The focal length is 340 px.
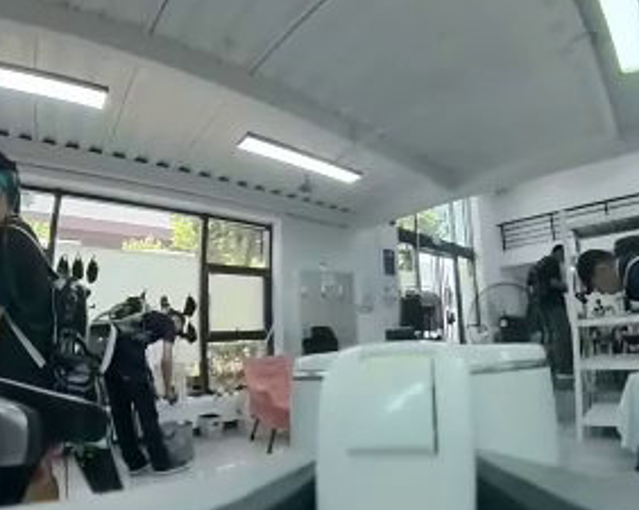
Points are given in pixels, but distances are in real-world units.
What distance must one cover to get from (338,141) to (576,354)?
2.731m

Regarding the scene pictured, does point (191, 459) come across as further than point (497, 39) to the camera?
Yes

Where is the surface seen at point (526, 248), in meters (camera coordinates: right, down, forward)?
(3.878, -0.188, 5.671)

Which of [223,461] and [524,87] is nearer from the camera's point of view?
[524,87]

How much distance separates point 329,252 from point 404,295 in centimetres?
138.9

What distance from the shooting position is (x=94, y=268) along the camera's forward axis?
3487mm

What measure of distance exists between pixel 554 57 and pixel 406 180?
2288mm

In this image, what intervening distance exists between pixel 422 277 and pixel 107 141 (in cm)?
444.9

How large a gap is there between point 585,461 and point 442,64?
116.12 inches

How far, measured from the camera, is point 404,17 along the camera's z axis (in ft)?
5.814

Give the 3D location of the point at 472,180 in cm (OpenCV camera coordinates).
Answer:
(168.4, -88.1, 356.1)

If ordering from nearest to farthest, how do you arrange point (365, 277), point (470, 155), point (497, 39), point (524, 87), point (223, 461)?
point (497, 39), point (524, 87), point (223, 461), point (470, 155), point (365, 277)

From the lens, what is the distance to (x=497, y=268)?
5649 millimetres

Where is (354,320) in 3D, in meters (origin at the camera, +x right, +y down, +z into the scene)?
(0.443, 0.865, 4.450)

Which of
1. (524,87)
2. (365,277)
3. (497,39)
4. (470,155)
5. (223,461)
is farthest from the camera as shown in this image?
(365,277)

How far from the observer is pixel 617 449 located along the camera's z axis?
61.79 inches

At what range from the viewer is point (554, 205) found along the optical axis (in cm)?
600.4

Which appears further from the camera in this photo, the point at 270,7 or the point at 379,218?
the point at 379,218

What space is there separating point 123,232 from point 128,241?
112 millimetres

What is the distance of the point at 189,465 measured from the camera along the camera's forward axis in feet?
8.752

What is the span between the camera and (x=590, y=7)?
1.322m

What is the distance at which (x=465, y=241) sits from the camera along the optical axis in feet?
18.777

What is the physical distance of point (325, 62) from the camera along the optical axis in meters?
2.219
